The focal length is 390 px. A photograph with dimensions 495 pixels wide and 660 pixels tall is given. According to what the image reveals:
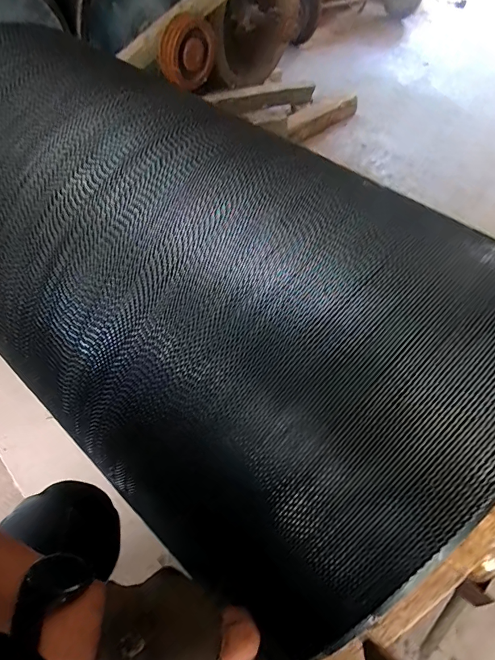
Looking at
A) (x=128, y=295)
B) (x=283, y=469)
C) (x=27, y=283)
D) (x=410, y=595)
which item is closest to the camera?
(x=410, y=595)

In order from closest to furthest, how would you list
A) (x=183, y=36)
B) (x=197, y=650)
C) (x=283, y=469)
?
1. (x=197, y=650)
2. (x=283, y=469)
3. (x=183, y=36)

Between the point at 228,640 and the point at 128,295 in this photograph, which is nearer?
the point at 228,640

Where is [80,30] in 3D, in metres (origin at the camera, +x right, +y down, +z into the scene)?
(-0.656, -1.096, 1.551)

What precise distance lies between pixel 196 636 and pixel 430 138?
8.584 ft

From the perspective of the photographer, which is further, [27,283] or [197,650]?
[27,283]

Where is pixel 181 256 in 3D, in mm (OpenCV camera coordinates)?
(-76, -70, 410)

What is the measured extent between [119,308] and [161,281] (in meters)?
0.06

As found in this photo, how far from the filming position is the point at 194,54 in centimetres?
161.5

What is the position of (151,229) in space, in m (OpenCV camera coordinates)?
(-0.111, -0.102, 0.429)

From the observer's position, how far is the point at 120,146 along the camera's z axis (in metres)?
0.49

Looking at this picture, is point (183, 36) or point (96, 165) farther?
point (183, 36)

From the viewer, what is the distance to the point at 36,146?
1.688 feet

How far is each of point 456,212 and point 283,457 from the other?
64.28 inches

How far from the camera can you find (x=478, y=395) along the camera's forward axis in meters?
0.52

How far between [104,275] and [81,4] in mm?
1577

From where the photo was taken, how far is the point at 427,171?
2085 mm

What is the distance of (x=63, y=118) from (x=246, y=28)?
1.87m

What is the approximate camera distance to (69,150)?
0.49 metres

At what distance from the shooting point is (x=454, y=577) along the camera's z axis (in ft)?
0.95

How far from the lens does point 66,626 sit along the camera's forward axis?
244 mm

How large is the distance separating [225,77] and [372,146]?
788 millimetres

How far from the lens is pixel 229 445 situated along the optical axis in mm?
528
